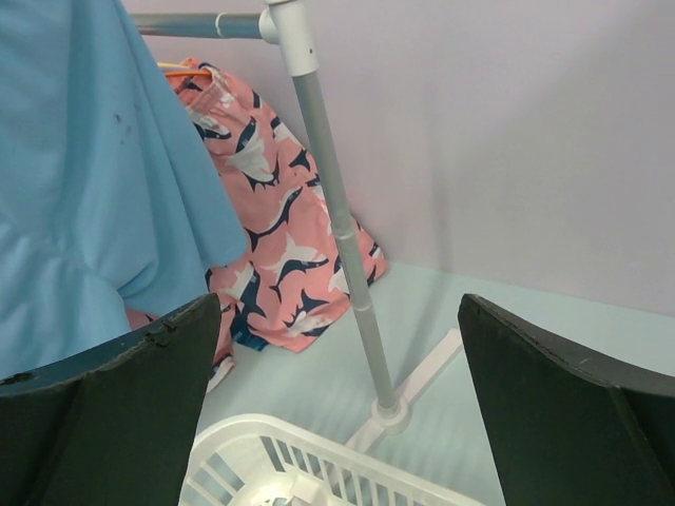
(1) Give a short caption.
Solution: Clothes hanging on a rack by a pale wall
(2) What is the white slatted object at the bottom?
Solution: A plastic basket
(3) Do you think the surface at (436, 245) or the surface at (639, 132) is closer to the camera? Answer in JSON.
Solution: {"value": "surface at (639, 132)"}
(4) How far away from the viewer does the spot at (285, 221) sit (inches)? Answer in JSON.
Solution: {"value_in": 29.4}
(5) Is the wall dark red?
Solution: No, the wall is a pale, whitish colour.
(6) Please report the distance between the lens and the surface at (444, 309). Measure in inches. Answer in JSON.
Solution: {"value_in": 30.0}
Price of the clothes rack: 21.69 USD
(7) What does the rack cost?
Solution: 21.69 USD
